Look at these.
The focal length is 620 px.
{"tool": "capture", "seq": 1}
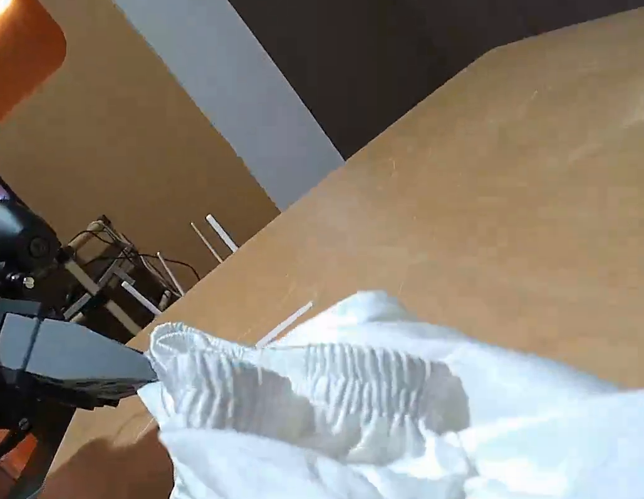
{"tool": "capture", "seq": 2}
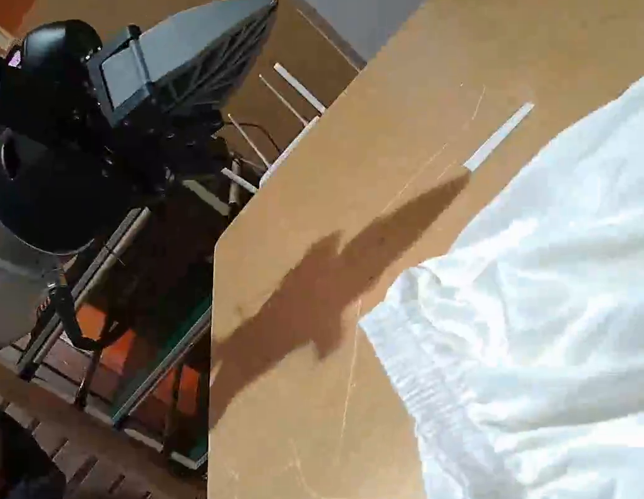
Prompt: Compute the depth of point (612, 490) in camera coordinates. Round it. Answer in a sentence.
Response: Its depth is about 13 centimeters.

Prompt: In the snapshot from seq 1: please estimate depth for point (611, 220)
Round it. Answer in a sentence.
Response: It's about 23 centimeters away.

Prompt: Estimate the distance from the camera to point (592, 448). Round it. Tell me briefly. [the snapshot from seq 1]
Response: 11 centimeters from the camera.

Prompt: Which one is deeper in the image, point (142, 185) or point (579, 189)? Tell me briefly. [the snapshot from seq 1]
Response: Point (142, 185), by depth.

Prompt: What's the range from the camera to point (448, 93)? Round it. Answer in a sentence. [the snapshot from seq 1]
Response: Its depth is about 66 centimeters.

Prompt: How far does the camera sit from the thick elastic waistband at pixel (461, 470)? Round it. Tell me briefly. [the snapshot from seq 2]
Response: Looks like 15 centimeters.

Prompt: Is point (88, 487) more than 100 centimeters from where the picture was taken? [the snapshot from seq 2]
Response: yes

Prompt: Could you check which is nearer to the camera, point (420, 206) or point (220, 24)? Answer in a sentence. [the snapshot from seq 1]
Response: Point (420, 206) is closer to the camera.

